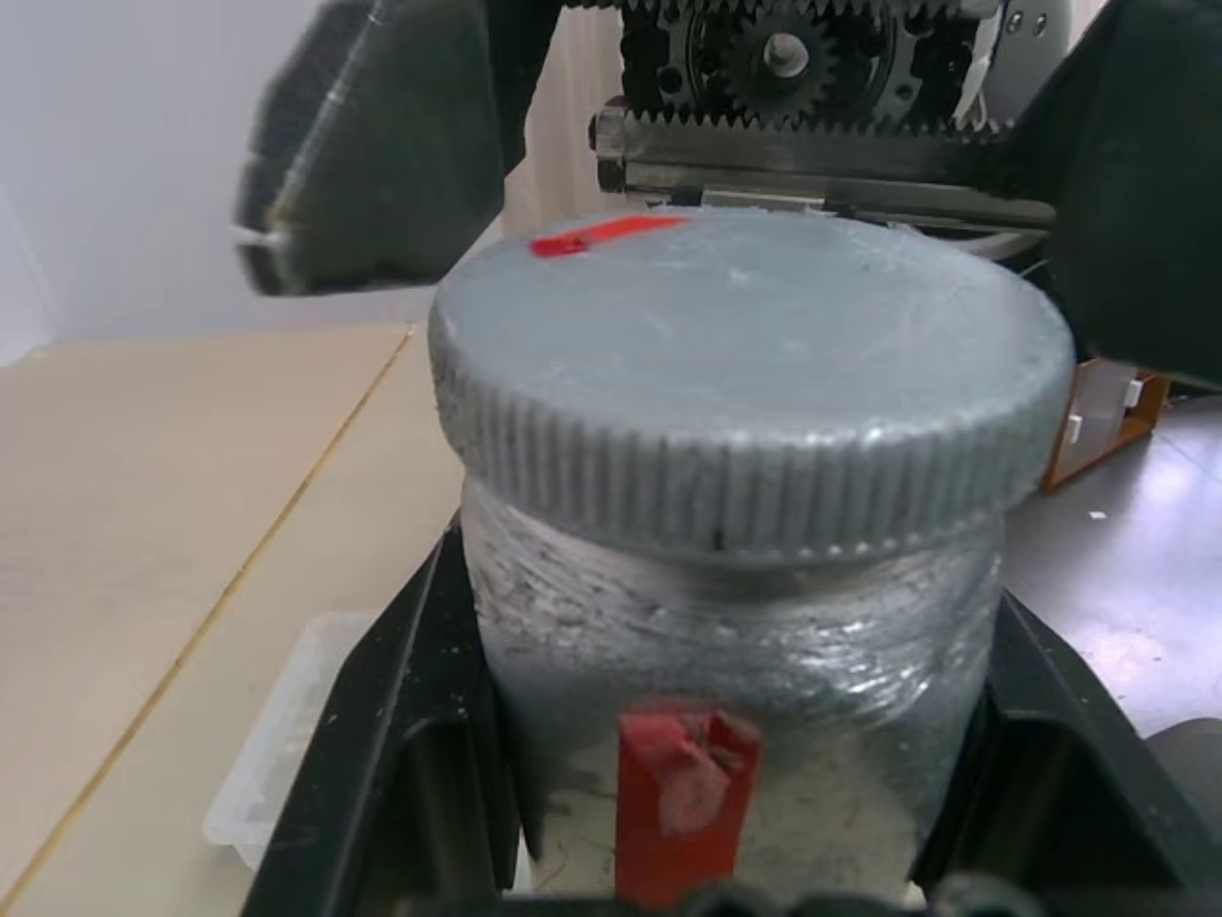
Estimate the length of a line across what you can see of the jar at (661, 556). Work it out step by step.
Real span ≈ 4.2 cm
Edges: (468, 559), (998, 551)
Apparent span = √((998 - 468)² + (559 - 551)²) = 530 px
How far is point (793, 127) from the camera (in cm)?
10.9
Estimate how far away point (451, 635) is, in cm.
6.7
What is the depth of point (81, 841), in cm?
26.8
